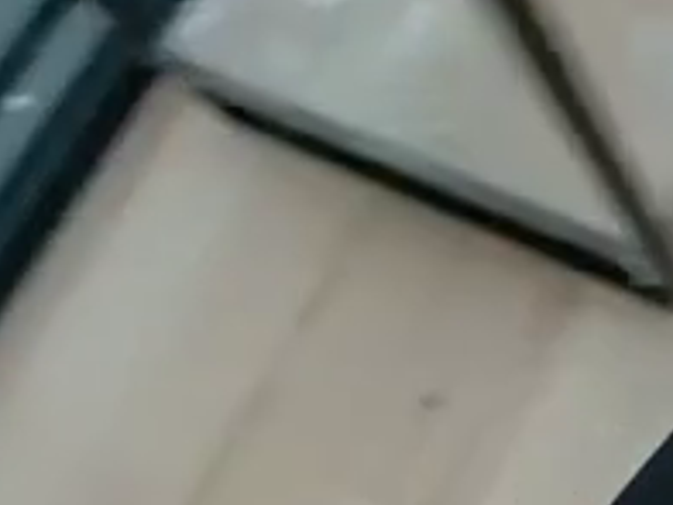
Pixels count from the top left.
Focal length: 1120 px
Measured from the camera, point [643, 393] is 0.328 m away.
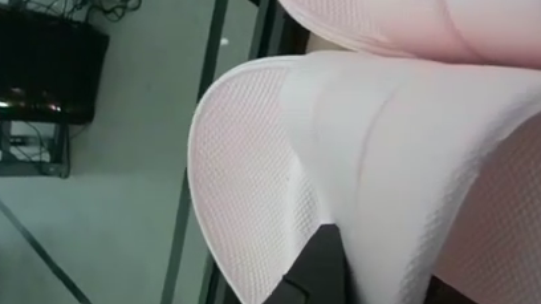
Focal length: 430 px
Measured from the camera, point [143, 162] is 1.907 m away.
